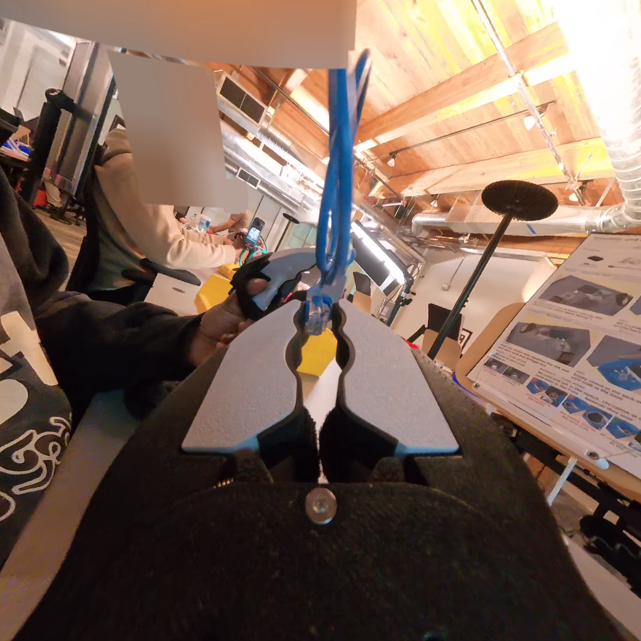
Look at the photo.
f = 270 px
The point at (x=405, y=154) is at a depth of 4.40 m.
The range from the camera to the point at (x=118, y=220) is 0.88 m.
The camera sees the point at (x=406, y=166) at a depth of 4.73 m.
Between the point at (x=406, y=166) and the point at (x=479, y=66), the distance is 2.24 m.
